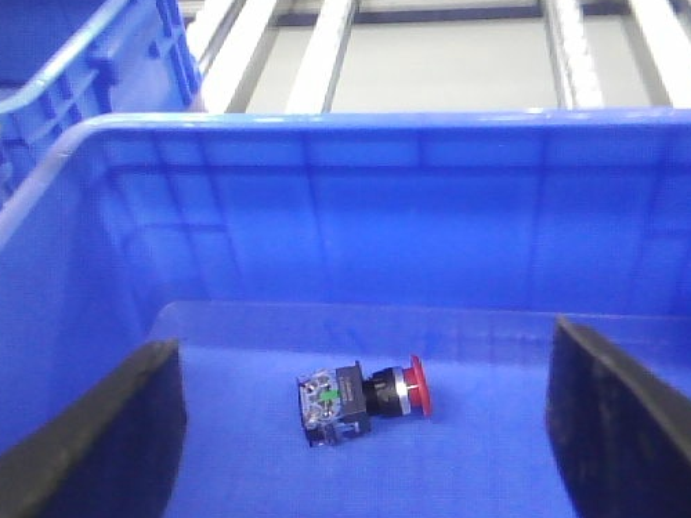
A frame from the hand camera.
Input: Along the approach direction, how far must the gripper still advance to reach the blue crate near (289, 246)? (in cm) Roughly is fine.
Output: 31 centimeters
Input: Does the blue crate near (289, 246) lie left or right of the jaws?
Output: left
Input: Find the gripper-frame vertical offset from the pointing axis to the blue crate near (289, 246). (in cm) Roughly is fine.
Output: down by 12 centimeters
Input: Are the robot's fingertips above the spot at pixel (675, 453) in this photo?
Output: yes
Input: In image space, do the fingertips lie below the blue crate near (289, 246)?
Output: yes
